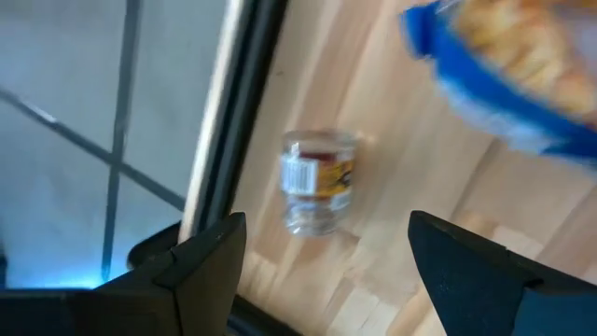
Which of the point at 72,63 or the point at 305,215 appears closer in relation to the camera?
the point at 305,215

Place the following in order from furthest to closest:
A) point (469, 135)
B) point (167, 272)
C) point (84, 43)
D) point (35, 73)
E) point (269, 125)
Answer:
point (35, 73), point (84, 43), point (269, 125), point (469, 135), point (167, 272)

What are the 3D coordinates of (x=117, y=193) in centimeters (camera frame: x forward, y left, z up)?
(153.4, 93.5, -11.2)

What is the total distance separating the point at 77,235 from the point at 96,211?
0.294 metres

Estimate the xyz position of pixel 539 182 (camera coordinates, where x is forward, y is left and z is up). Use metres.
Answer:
(0.151, -0.120, -0.006)

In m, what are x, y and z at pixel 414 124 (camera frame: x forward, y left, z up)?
(0.167, -0.063, 0.026)

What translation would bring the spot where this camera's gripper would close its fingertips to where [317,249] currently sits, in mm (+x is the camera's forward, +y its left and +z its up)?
(103, -1, -36)

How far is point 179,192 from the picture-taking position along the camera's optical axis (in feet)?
4.444

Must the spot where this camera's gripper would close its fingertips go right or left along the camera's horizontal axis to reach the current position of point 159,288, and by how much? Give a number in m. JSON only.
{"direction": "left", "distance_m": 0.037}

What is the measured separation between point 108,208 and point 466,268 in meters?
1.873

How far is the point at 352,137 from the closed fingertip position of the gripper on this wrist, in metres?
0.085

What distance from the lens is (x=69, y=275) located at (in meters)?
1.958

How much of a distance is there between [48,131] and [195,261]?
81.78 inches

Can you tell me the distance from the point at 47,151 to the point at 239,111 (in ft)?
6.724

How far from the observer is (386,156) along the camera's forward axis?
17.7 centimetres

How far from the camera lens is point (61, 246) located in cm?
189.7

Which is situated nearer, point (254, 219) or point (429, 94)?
point (429, 94)

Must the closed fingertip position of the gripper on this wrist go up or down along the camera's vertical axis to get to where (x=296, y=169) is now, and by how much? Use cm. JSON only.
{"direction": "up", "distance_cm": 2.0}

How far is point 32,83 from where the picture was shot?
1575 mm

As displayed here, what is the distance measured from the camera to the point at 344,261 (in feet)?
0.676

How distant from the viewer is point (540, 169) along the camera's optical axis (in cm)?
14.9

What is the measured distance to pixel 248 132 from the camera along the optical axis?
20.7 cm

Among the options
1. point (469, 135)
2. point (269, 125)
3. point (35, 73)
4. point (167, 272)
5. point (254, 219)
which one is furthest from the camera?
point (35, 73)

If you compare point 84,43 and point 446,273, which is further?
point 84,43

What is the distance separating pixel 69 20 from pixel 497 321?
1.839 meters

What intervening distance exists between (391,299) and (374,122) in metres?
0.117

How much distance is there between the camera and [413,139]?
0.169 meters
